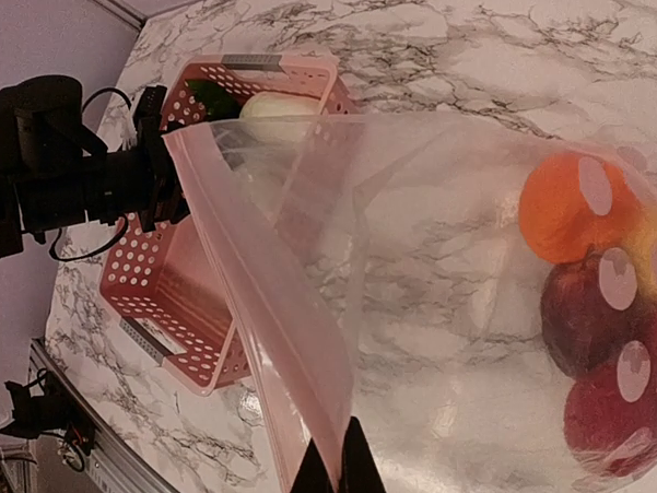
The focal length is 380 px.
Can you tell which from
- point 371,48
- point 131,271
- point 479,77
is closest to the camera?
point 479,77

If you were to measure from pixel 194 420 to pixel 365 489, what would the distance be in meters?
0.389

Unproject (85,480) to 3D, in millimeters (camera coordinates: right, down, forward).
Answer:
(-425, 411, 477)

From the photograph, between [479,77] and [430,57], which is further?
[430,57]

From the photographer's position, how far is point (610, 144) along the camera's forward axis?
0.245 meters

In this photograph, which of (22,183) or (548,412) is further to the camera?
(548,412)

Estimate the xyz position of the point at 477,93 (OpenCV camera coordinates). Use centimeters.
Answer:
(13.5, -13.8, 30.5)

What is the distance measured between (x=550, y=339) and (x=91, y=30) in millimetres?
903

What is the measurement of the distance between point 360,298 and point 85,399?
1.646 ft

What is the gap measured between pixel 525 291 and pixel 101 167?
34.9cm

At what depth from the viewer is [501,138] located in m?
0.290

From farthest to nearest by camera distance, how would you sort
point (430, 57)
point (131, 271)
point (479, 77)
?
point (131, 271) > point (430, 57) > point (479, 77)

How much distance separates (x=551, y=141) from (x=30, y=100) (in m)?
0.397

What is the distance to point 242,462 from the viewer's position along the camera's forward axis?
0.347m

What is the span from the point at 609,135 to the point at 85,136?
416 millimetres

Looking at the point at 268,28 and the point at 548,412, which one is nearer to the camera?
the point at 548,412

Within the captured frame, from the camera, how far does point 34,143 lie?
0.194 metres

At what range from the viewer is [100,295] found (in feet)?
1.192

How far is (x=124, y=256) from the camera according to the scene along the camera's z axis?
0.388 m

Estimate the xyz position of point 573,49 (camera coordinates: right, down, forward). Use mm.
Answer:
(229, -183, 267)

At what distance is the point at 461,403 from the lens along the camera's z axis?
27.0 centimetres

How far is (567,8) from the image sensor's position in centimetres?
27.2

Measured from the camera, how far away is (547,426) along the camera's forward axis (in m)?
0.236
